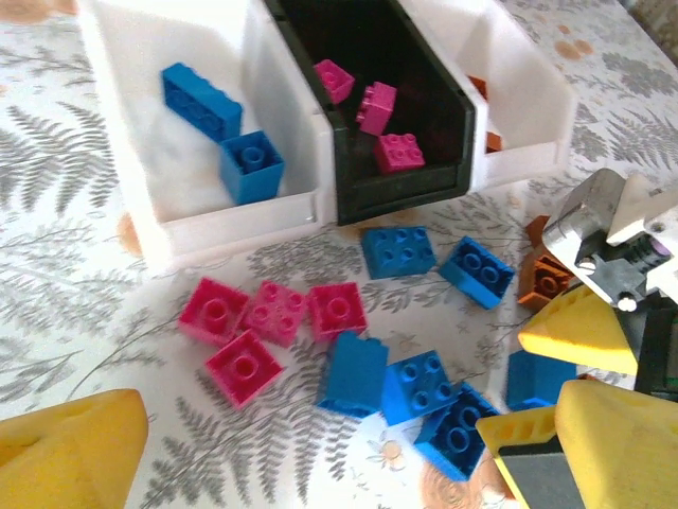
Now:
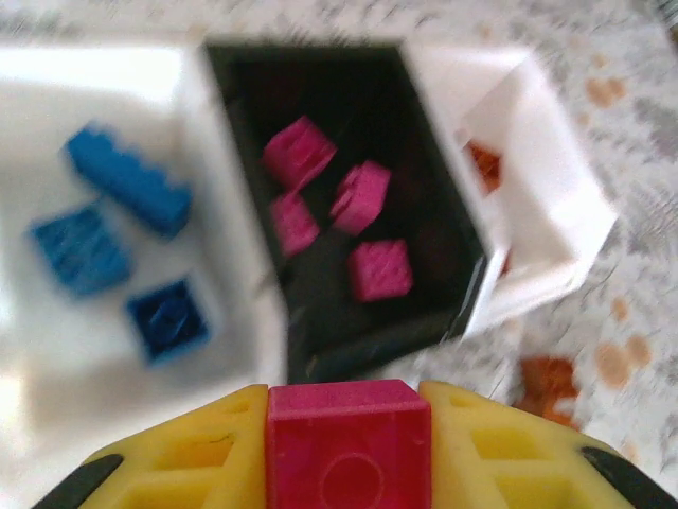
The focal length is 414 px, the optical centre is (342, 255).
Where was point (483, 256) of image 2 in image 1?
[471, 106]
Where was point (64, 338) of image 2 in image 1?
[177, 192]
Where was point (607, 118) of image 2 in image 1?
[578, 68]
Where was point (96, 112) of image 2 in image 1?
[192, 46]
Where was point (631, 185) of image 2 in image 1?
[609, 113]
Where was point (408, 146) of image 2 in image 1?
[406, 57]
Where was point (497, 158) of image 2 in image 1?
[484, 82]
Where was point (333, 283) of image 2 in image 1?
[363, 167]
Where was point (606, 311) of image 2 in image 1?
hidden
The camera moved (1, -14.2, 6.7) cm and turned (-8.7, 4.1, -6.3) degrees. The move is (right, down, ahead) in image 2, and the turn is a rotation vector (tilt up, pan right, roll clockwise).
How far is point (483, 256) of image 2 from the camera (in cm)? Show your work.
In image 1: (471, 106)
Lens distortion: small
Without the rotation = (471, 106) rotated by (8.7, -4.1, 6.3) degrees = (466, 49)
Disparity in y = 49 - 256 = -207 px
Pixels from centre = 49 - 255 = -206 px
Depth = (focal length * move down - pixels from centre * move ahead) / disparity = (414 * (-14.2) - (-206) * 6.7) / (-207) = (-5878.8 - (-1380.2)) / (-207) = -4498.6 / (-207) = 21.7 cm
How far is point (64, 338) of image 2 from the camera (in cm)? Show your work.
In image 1: (177, 192)
Lens distortion: small
Without the rotation = (177, 192) rotated by (8.7, -4.1, 6.3) degrees = (146, 101)
Disparity in y = 101 - 338 = -237 px
Pixels from centre = 101 - 255 = -154 px
Depth = (focal length * move down - pixels from centre * move ahead) / disparity = (414 * (-14.2) - (-154) * 6.7) / (-237) = (-5878.8 - (-1031.8)) / (-237) = -4847 / (-237) = 20.5 cm
